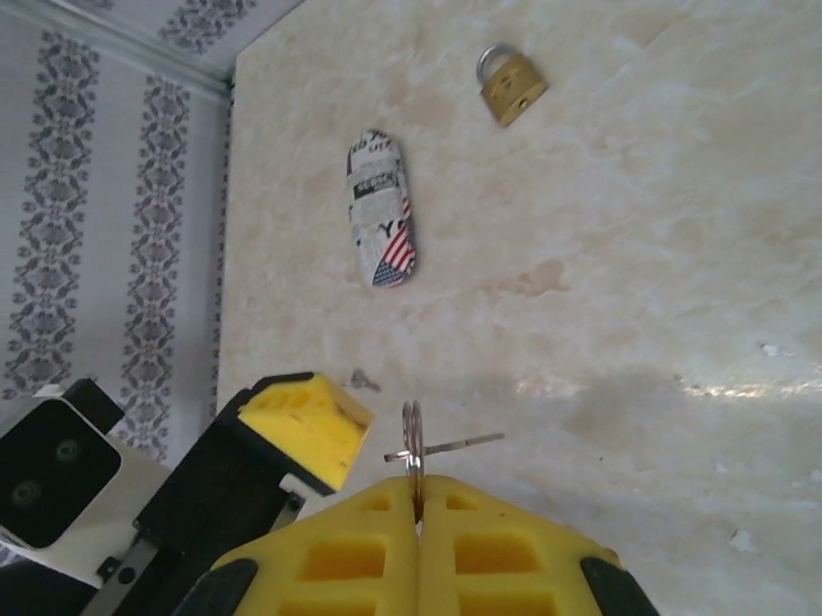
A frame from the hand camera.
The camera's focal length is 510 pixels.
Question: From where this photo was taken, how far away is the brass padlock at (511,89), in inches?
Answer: 16.6 in.

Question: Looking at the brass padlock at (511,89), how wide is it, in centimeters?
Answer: 4.7 cm.

